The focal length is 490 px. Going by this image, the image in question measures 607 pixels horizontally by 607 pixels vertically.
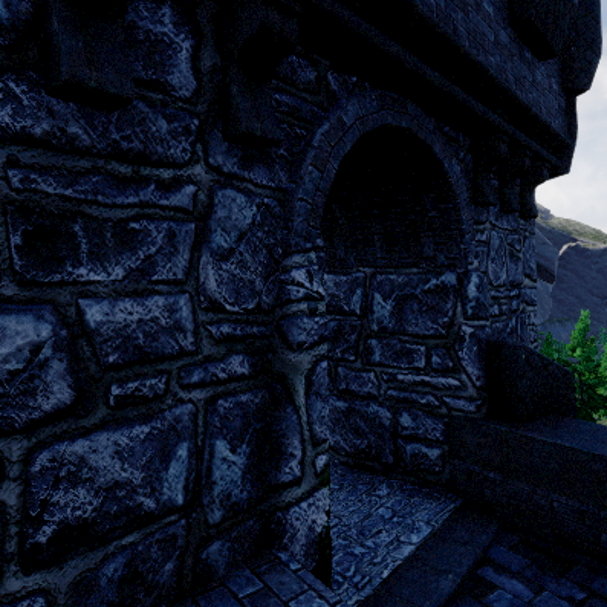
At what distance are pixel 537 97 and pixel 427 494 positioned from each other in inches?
219

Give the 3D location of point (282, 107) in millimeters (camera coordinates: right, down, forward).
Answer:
(-139, -1372, 3352)

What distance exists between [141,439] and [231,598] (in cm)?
105

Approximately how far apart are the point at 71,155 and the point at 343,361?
518 centimetres

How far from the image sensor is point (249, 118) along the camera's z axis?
2884 millimetres

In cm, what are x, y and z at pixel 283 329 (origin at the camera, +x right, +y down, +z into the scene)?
(-12, 16, 332)

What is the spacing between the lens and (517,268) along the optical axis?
7.35 metres

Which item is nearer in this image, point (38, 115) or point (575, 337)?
point (38, 115)

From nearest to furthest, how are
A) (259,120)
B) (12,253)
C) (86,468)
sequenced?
1. (12,253)
2. (86,468)
3. (259,120)

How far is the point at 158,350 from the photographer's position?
2.71m

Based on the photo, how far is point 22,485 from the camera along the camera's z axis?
7.37 feet

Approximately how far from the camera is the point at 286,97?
3.38 meters

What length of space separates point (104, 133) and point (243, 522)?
7.90 feet

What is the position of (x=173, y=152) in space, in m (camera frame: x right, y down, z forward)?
(-0.71, -0.85, 2.73)

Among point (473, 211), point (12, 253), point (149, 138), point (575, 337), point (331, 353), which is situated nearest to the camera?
point (12, 253)

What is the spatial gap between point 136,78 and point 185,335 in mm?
1390

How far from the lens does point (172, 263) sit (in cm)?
275

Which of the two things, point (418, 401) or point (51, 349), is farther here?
point (418, 401)

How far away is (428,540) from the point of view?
16.8 feet

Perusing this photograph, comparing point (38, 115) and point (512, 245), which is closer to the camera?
point (38, 115)

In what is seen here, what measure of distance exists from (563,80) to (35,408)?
8.66 m

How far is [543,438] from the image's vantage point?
5007 mm

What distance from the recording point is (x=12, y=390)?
2.20 meters
